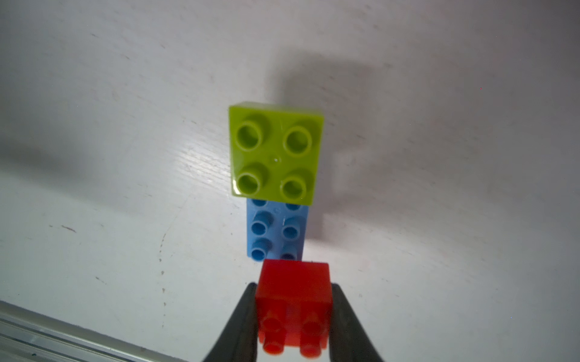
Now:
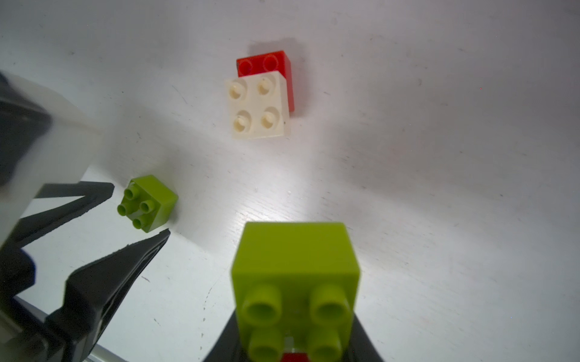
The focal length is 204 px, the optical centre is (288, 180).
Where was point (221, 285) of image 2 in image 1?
[179, 230]
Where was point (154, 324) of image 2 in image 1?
[98, 282]
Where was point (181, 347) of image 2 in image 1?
[139, 305]
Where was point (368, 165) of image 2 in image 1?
[400, 25]
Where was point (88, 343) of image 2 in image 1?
moved
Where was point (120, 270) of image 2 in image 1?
moved
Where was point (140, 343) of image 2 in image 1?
[86, 304]
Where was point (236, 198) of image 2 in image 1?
[184, 97]
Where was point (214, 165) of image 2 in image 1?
[136, 34]
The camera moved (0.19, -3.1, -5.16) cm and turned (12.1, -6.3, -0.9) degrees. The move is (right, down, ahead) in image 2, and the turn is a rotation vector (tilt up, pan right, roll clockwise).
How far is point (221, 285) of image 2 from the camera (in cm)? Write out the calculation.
Match in image 1: (179, 230)
Lens distortion: small, but non-square pixels can throw off triangulation
Estimated depth ≈ 18.7 cm
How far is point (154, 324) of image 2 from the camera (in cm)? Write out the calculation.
Match in image 1: (98, 282)
Lens distortion: small, but non-square pixels can throw off triangulation
Estimated depth ≈ 21.4 cm
